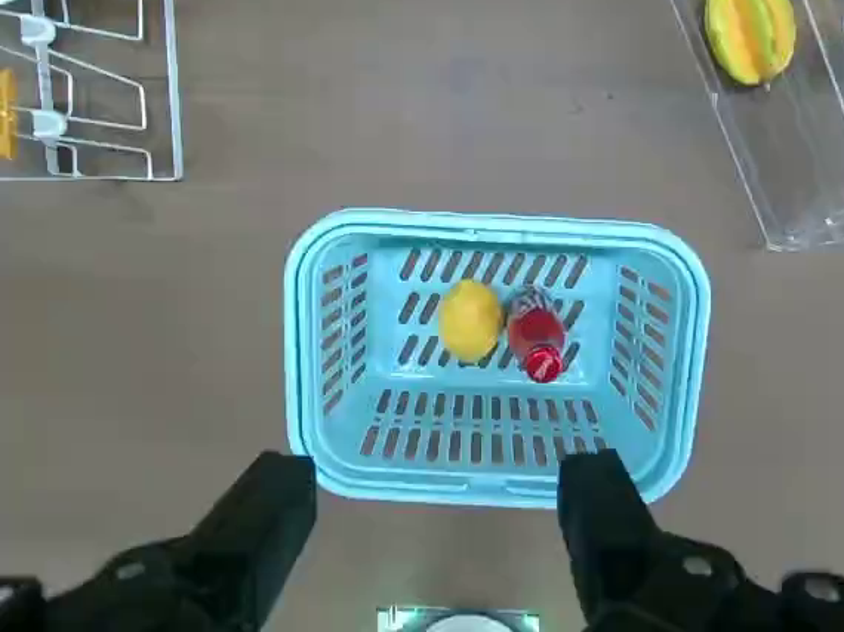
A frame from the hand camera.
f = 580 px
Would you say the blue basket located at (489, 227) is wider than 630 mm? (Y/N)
N

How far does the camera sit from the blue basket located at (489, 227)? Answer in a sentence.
The range from the camera to the blue basket located at (489, 227) is 42.4 cm.

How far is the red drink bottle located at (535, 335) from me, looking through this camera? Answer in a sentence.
From the viewpoint of this photo, the red drink bottle located at (535, 335) is 46.3 cm away.

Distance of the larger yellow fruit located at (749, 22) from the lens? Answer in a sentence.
The larger yellow fruit located at (749, 22) has a depth from the camera of 49.9 cm.

